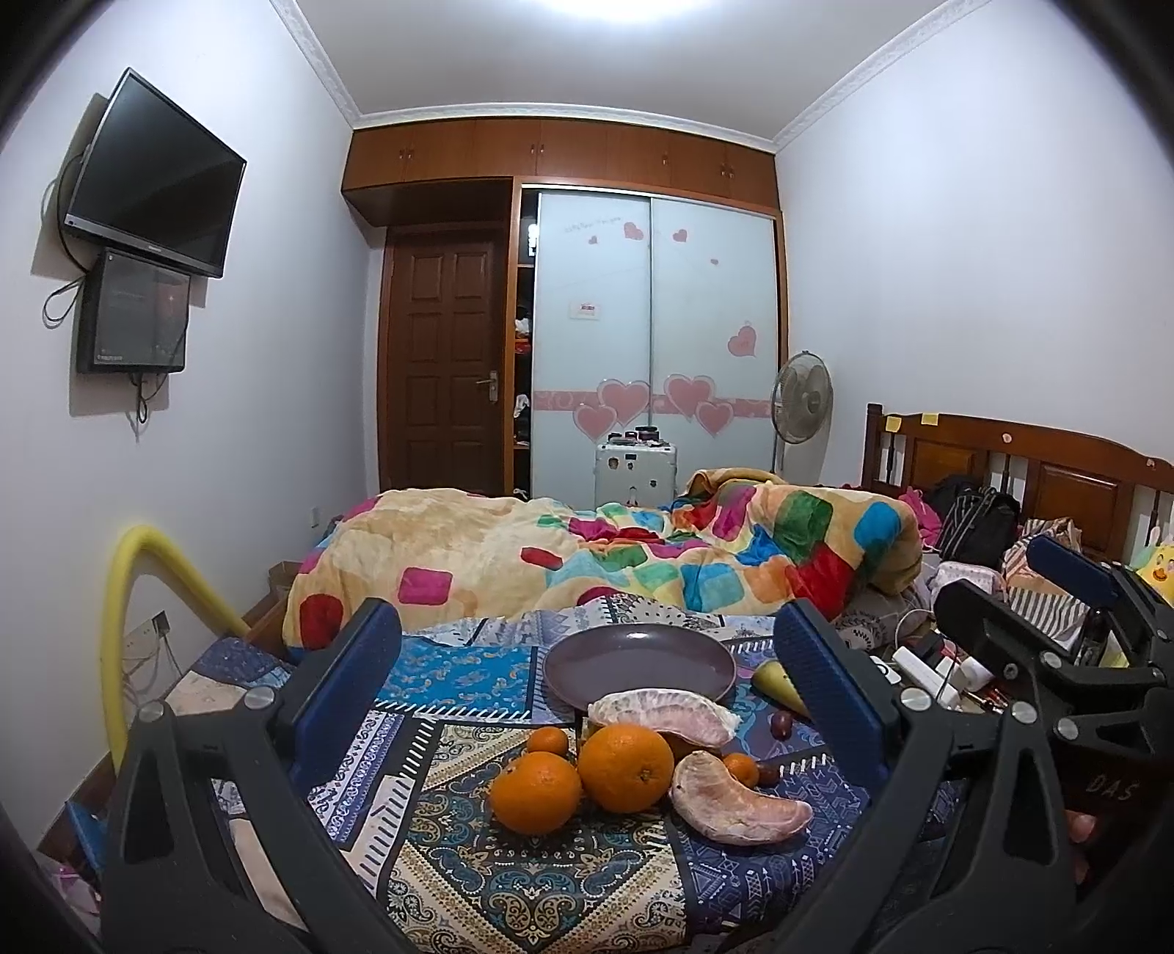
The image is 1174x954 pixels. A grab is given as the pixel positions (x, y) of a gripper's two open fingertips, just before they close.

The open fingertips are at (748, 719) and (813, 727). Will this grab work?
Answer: Yes

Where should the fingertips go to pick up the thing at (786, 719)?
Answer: [[759, 724], [801, 731]]

